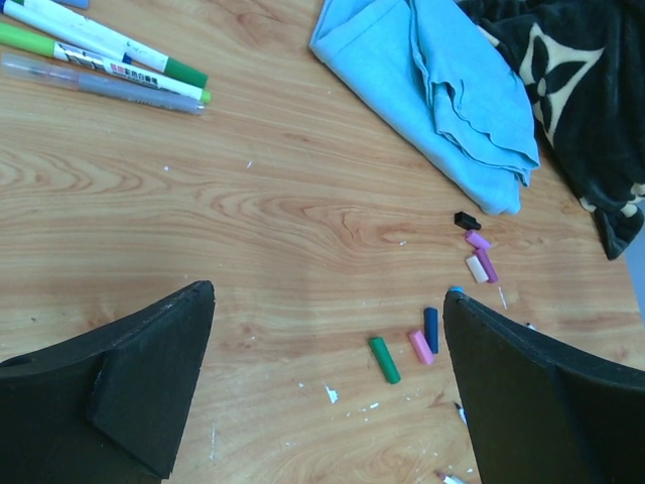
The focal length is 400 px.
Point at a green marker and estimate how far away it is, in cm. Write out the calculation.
Position in the image: (377, 345)
Edge pixels: (374, 338), (395, 383)
Size in pixels = √((395 − 374)² + (383 − 338)²) = 50 px
True size ≈ 4.2 cm
Depth = focal length × true size / size in pixels = 400 × 4.2 / 50 = 33.6 cm
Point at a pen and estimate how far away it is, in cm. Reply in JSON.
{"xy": [16, 66], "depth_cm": 23.3}
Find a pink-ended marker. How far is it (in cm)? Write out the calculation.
Position in the image: (417, 340)
Edge pixels: (413, 331), (430, 364)
Size in pixels = √((430 − 413)² + (364 − 331)²) = 37 px
True size ≈ 3.3 cm
Depth = focal length × true size / size in pixels = 400 × 3.3 / 37 = 35.7 cm
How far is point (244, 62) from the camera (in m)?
0.34
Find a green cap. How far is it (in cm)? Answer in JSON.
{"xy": [175, 70], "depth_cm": 28.9}
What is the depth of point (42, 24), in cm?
24.8
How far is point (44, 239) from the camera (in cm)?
22.7
